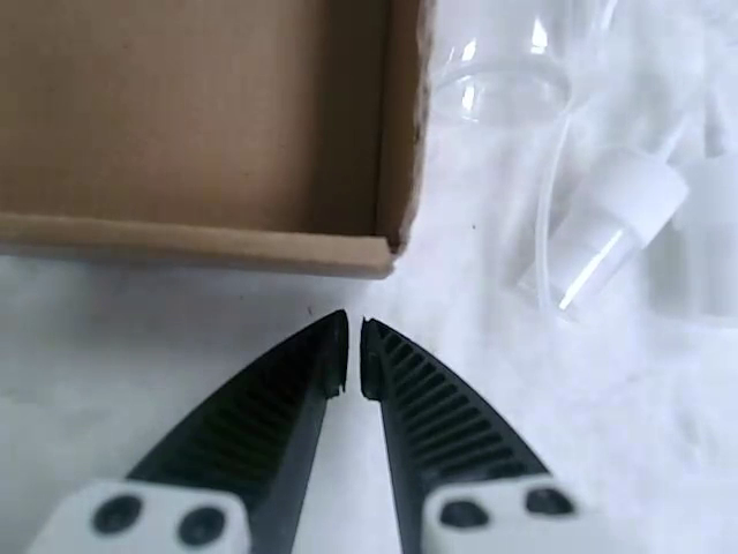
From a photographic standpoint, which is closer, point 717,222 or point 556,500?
point 556,500

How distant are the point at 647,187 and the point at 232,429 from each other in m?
0.13

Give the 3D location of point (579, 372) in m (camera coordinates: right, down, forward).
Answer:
(0.064, 0.031, 0.168)

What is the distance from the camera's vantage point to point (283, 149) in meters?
0.16

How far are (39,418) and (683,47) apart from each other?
0.754 ft

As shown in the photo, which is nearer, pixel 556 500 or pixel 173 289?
pixel 556 500

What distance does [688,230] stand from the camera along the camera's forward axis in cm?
16.5

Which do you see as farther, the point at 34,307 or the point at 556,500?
the point at 34,307

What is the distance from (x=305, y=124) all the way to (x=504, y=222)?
0.07 m

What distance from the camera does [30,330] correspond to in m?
0.15

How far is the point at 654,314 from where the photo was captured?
6.64 inches

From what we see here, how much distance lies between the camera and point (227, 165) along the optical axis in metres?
0.16

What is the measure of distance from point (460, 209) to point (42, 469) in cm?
14.5

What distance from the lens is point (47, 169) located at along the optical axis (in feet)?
0.52

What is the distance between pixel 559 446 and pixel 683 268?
0.07 meters

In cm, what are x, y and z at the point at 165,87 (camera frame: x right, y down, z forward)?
(-6.6, -5.9, 16.2)

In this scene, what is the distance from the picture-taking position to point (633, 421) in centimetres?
16.7

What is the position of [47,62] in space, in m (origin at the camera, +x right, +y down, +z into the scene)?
(-0.103, -0.066, 0.160)

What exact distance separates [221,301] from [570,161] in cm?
11.7

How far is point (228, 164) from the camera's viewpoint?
0.16 metres

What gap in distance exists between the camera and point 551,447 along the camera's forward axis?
165 millimetres
